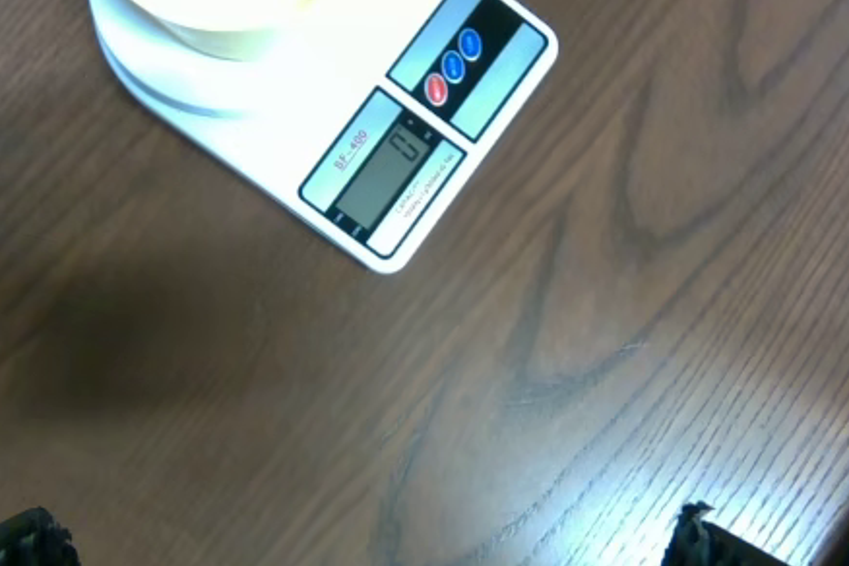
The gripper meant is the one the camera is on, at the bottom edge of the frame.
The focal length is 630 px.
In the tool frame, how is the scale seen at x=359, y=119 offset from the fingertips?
left by 0.6 centimeters, up by 3.1 centimeters and forward by 24.8 centimeters
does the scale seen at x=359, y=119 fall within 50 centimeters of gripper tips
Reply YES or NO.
YES
